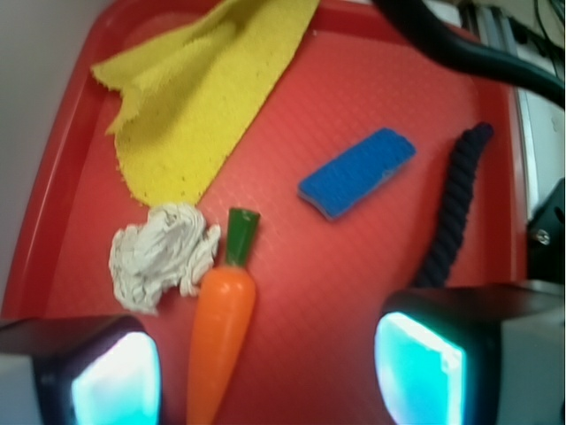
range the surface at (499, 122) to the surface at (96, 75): 28 centimeters.
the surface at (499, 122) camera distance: 19 centimeters.
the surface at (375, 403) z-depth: 16 centimeters.
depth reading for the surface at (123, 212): 18 centimeters.
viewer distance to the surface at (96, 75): 19 centimeters.
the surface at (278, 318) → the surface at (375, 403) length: 8 centimeters.
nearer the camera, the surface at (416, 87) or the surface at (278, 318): The surface at (278, 318).
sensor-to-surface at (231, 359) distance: 15 centimeters.
